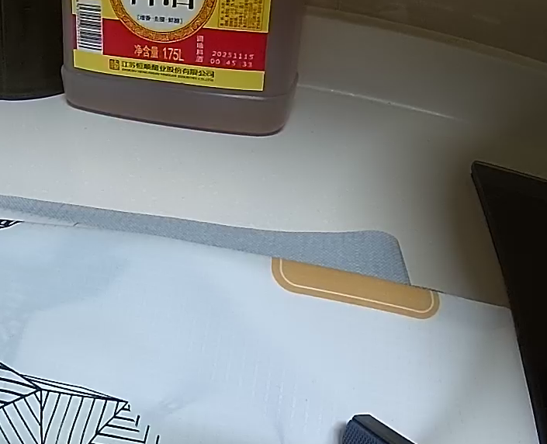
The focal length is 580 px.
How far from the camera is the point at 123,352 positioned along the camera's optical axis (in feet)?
0.503

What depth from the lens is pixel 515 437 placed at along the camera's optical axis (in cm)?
14.2

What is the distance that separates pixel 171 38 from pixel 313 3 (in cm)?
13.4

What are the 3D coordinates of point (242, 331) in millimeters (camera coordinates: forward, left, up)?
(163, 9, -31)

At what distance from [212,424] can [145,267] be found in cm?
6.0

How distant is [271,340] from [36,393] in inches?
2.62

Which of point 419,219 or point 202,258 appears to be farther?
point 419,219

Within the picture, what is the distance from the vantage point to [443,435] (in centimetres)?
14.1

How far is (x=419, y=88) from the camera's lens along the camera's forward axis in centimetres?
39.8

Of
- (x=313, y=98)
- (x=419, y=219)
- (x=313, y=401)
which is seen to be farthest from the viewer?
(x=313, y=98)

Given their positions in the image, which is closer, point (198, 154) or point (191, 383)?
point (191, 383)

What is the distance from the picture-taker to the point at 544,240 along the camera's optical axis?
0.270m

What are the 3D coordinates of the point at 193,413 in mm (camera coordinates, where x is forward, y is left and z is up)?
(140, 19, -48)

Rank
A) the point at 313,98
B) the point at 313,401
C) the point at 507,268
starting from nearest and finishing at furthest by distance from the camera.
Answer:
the point at 313,401 → the point at 507,268 → the point at 313,98

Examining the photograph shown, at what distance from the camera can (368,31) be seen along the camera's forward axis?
1.268 feet

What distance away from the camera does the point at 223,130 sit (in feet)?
1.076

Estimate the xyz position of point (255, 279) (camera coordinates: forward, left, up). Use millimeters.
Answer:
(178, 5, -17)

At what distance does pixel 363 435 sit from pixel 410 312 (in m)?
0.062

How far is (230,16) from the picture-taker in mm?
291

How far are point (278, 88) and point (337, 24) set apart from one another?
0.100m

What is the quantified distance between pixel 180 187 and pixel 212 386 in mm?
147

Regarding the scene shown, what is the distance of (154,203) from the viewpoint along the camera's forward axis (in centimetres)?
26.3
